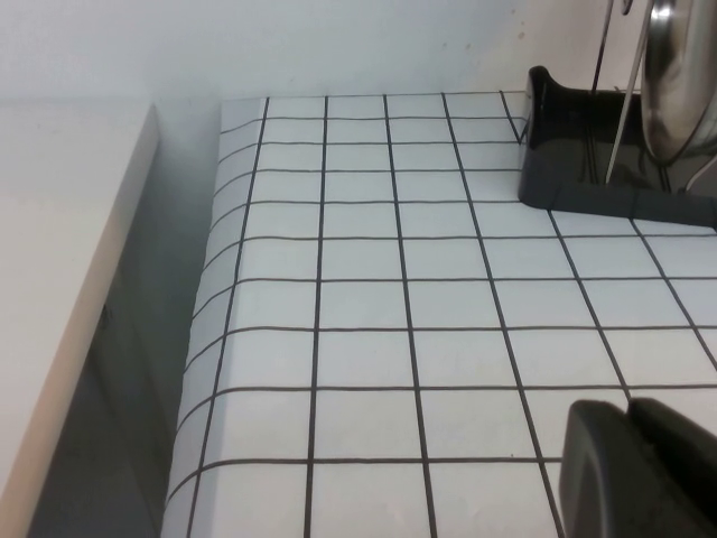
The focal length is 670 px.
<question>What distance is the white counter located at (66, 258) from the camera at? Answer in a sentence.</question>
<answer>The estimated depth of the white counter located at (66, 258) from the camera is 0.420 meters.</answer>
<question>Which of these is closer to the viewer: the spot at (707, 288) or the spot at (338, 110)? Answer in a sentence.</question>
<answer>Comparing the spot at (707, 288) and the spot at (338, 110), the smaller distance from the camera belongs to the spot at (707, 288).</answer>
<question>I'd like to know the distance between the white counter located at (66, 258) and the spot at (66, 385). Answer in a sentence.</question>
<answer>A string stretched from the white counter located at (66, 258) to the spot at (66, 385) would measure 0.093 meters.</answer>
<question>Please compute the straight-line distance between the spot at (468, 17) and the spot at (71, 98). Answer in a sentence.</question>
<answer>The segment joining the spot at (468, 17) and the spot at (71, 98) has a length of 0.341 meters.</answer>
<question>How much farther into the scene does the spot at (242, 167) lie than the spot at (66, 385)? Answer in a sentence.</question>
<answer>Along the optical axis, the spot at (242, 167) is offset behind the spot at (66, 385) by 0.140 meters.</answer>
